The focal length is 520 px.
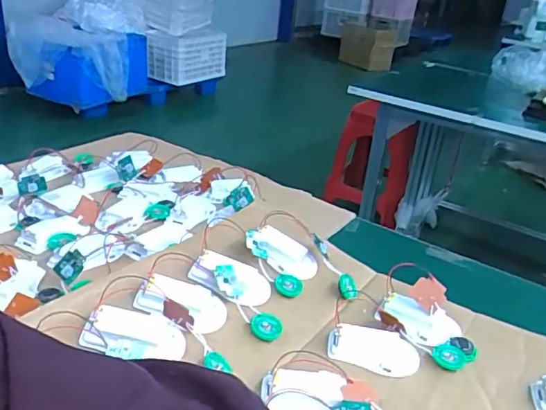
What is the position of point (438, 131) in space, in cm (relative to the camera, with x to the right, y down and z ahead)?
(66.7, -29.5, 210.7)

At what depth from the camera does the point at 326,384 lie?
41.5cm

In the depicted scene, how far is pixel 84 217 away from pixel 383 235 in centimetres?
37.1

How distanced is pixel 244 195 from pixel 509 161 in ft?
7.32

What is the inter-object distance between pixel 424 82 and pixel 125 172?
1246 mm

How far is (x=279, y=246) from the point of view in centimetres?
56.8

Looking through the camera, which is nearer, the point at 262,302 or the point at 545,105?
the point at 262,302

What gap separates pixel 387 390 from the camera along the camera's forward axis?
43.0 cm

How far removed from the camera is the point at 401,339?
1.561 ft

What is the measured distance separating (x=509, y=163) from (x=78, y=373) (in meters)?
2.62

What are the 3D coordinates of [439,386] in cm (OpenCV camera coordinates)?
(14.1, 15.3, 44.2)

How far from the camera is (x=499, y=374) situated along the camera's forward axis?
0.46m

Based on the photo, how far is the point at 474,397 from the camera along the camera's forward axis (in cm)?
43.4

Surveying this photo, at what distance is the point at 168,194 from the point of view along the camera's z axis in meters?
0.69

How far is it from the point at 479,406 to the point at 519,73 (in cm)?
129.3

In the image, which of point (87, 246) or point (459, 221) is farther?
point (459, 221)

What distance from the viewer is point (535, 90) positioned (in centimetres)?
141.5

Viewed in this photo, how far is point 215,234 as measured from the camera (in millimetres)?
575

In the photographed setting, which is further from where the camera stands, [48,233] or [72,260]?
[48,233]

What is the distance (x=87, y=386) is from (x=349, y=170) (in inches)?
81.73

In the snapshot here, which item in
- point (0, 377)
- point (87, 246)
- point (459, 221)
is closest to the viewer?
point (0, 377)

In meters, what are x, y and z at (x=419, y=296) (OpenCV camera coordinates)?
(0.142, 0.089, 0.507)

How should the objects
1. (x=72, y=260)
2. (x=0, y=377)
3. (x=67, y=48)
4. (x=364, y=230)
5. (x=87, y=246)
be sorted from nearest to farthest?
(x=0, y=377), (x=72, y=260), (x=87, y=246), (x=364, y=230), (x=67, y=48)
